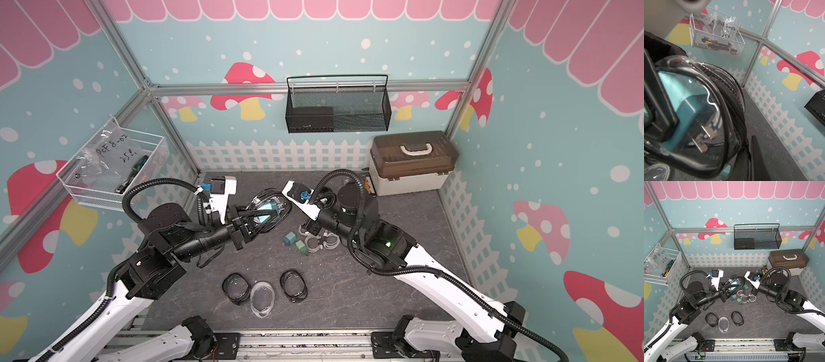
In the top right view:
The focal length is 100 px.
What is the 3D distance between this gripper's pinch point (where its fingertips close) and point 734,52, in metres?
0.525

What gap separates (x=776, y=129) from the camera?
27.73 inches

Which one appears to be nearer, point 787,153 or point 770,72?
point 787,153

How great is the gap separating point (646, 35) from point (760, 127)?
0.671 meters

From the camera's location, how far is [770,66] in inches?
28.42

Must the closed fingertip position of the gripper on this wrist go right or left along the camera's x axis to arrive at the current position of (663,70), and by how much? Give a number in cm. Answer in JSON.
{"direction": "left", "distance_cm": 6.3}

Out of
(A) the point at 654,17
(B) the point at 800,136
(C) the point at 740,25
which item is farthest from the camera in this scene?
(C) the point at 740,25

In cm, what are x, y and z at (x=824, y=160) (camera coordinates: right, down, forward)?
(45.5, 33.3, 46.5)

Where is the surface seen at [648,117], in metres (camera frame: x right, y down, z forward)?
(-0.053, 0.016, 0.071)

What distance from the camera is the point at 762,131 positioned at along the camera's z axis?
64.4cm

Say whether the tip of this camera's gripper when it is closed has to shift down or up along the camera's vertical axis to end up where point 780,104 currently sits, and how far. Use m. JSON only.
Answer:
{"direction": "down", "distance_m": 0.041}

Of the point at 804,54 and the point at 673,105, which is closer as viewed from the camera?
the point at 673,105

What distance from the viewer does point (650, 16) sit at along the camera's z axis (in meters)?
0.101

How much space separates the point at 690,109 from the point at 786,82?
66.8 cm

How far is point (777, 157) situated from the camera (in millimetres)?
544

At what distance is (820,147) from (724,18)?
795 mm

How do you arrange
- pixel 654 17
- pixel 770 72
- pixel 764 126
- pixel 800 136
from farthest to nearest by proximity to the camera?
pixel 770 72 → pixel 764 126 → pixel 800 136 → pixel 654 17

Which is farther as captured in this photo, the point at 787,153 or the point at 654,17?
the point at 787,153

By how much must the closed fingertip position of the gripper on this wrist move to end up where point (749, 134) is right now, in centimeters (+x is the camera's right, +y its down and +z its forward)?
(7.9, 19.4, 50.3)

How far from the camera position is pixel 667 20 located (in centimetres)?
11.0

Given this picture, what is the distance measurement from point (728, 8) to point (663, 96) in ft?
2.089

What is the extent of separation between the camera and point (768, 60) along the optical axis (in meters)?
0.736

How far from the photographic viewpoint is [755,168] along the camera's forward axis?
0.200ft

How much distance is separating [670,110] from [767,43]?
2.520 feet

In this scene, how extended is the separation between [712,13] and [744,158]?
0.616 m

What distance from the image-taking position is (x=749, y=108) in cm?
76.5

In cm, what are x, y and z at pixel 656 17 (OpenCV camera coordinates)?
(-7.2, -6.4, 10.4)
